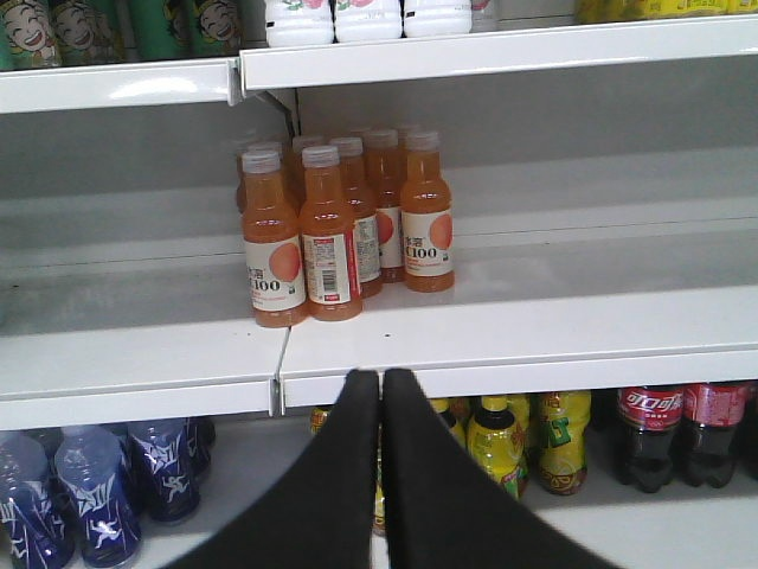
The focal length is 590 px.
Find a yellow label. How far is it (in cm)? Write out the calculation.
Position in the image: (564, 409)
Endpoints: (541, 442), (583, 442)
Apparent size = 583 - 541 = 42 px
True size ≈ 5.3 cm
Depth = focal length × true size / apparent size = 590 × 5.3 / 42 = 74.5 cm
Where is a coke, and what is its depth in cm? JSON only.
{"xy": [648, 408], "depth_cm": 75.1}
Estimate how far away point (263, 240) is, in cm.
64.0
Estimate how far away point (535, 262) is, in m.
0.81
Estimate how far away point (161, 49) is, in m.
0.73
